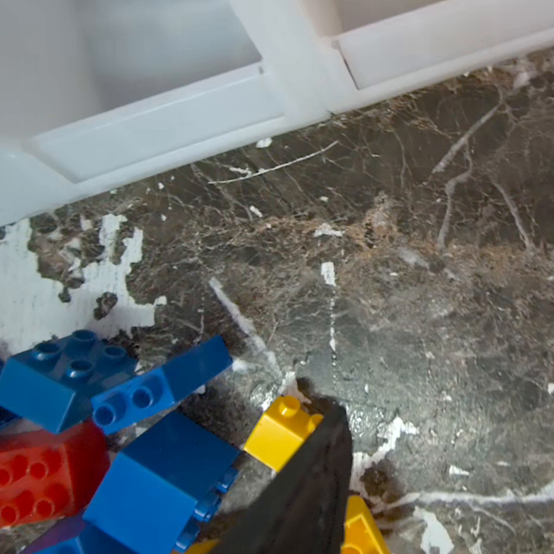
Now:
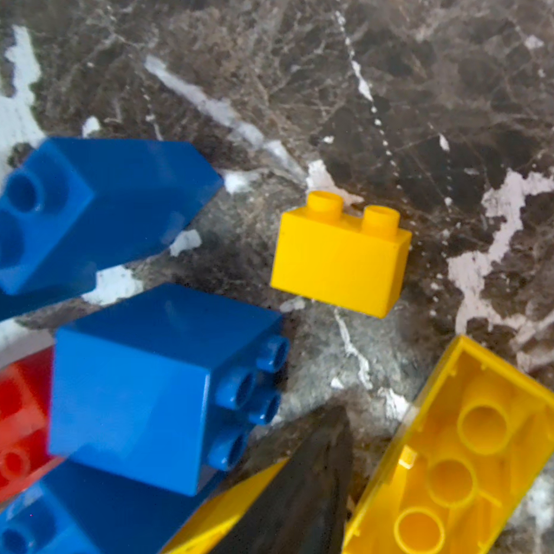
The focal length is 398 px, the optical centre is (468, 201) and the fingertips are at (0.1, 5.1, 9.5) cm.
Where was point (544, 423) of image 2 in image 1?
out of view
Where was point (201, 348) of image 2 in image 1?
[192, 478]
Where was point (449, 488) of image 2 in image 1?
out of view
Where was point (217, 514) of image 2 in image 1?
out of view
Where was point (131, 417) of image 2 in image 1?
[138, 512]
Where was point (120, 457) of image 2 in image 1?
[123, 533]
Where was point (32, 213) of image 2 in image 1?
[142, 409]
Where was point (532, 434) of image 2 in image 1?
out of view
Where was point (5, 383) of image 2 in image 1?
[54, 453]
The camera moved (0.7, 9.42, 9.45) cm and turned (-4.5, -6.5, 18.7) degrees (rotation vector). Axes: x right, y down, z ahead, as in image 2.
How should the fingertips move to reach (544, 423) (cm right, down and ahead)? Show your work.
In image 1: out of view, so can't triangulate
Depth by eye ≈ 9.7 cm
Right of the camera ≈ 1.8 cm
Down from the camera ≈ 5.0 cm
From the fingertips = (right, down, depth) - fingertips = (1.8, 5.0, 9.7) - (0.1, 5.1, 9.5) = (1.7, -0.1, 0.2) cm
Between the fingers? yes
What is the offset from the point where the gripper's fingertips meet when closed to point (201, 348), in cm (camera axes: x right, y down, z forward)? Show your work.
In image 1: (192, 478)
Lens distortion: small
Without the rotation = (192, 478) rotated by (4.5, 6.5, -18.7) degrees = (351, 479)
Disparity in x = 351 - 201 = 150 px
Pixels from centre = 351 - 468 = -117 px
Depth = (focal length * move right - pixels from centre * move ahead) / disparity = (398 * 0.7 - (-117) * 9.45) / 150 = (278.6 - (-1105.65)) / 150 = 1384.25 / 150 = 9.2 cm
Right of the camera ≈ -6.2 cm
Down from the camera ≈ 3.2 cm
From the fingertips = (right, down, depth) - fingertips = (-6.2, 3.2, 9.2) - (0.1, 5.1, 9.5) = (-6.3, -1.9, -0.3) cm
Between the fingers? no
